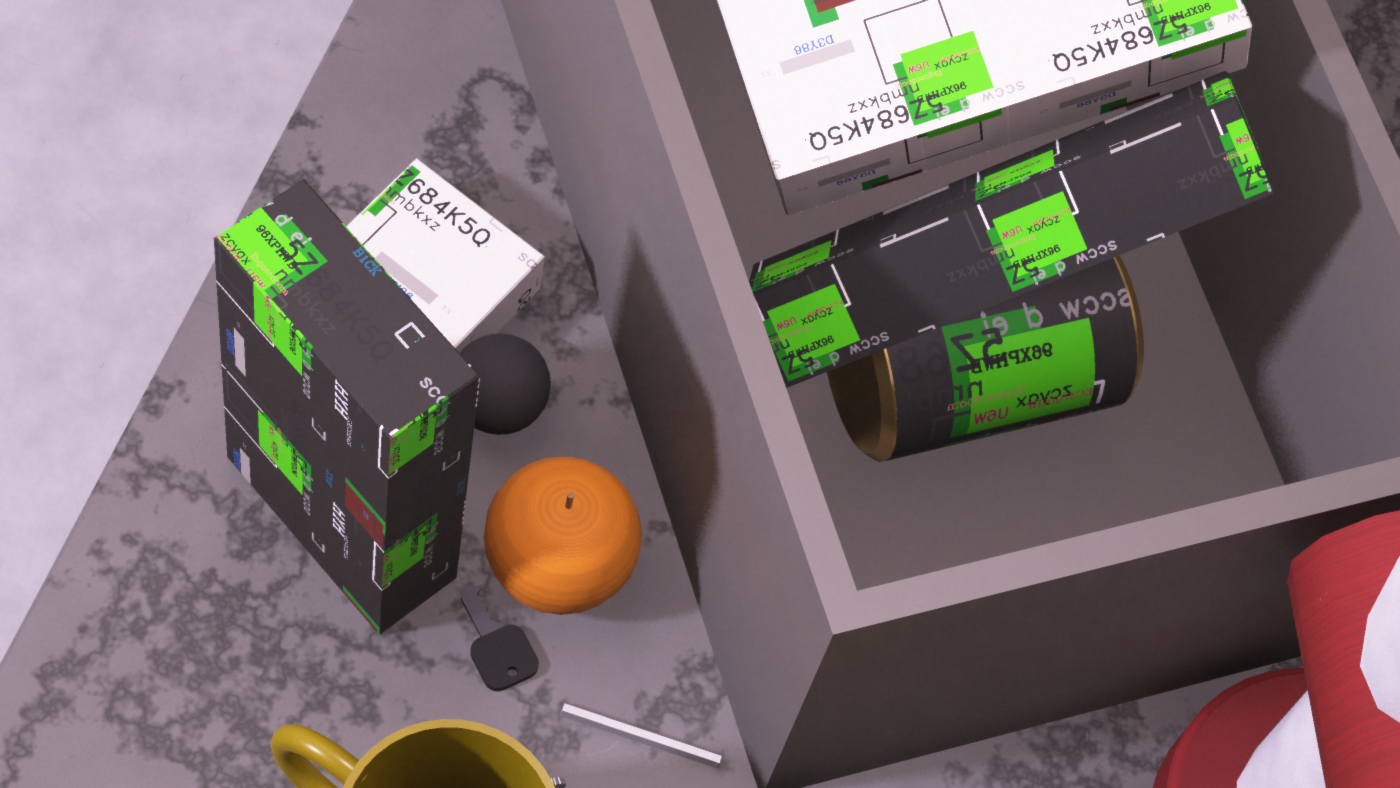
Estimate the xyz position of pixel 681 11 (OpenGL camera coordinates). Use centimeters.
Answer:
(-0.8, 16.4, -124.4)

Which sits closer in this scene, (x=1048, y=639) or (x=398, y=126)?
(x=1048, y=639)

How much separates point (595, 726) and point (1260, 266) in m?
0.32

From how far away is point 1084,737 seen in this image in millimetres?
1122

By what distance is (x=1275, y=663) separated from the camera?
1.15m

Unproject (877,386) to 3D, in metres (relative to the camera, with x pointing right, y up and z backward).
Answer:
(0.068, 0.003, -1.105)

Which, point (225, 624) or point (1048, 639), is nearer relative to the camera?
point (1048, 639)

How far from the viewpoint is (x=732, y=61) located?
123.6 cm

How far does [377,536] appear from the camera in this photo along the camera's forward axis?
1.03m

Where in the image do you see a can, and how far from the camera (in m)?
(999, 368), 1.112 m

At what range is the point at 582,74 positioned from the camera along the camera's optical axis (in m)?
1.12

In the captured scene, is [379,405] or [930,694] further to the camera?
[930,694]

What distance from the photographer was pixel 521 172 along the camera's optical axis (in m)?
1.20

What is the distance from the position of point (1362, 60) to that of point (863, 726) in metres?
0.42

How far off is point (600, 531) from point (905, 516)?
0.14 metres

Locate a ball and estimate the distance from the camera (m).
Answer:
(507, 382), 1.117 m

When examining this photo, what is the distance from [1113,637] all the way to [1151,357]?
0.19m

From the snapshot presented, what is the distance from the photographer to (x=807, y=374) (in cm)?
106.8

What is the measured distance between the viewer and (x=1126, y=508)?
45.85 inches
